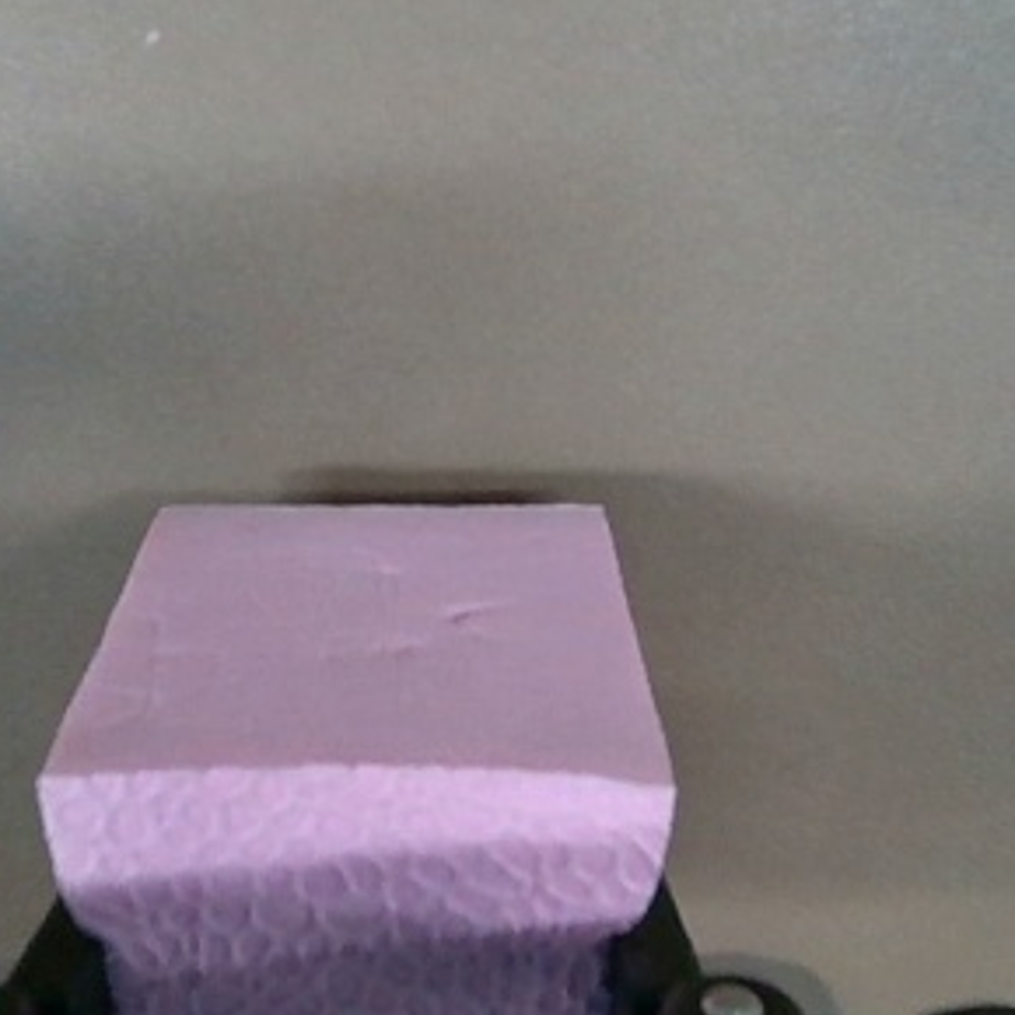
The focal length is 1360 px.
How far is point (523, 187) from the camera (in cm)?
18.9
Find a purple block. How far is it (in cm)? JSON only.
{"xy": [358, 782], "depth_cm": 11.9}
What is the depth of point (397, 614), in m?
0.15
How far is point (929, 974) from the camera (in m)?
0.21
